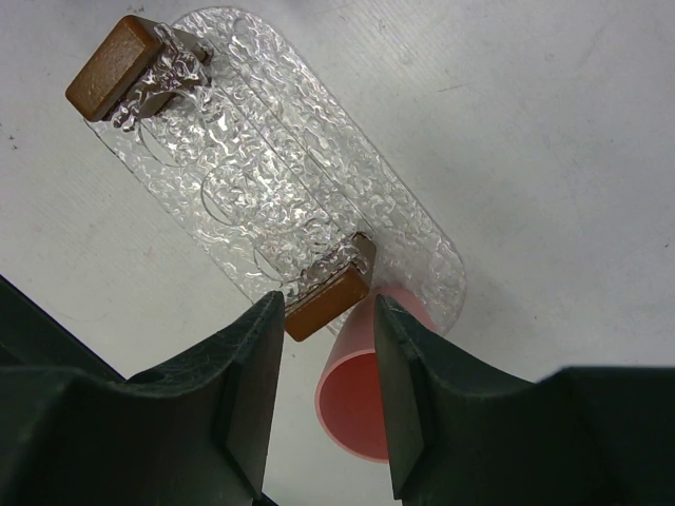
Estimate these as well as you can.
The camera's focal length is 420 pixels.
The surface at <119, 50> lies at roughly 206 millimetres from the camera.
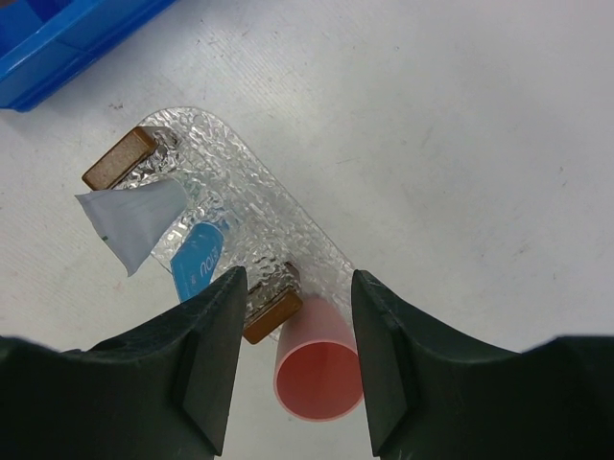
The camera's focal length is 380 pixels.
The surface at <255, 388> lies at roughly 430 millimetres from the camera.
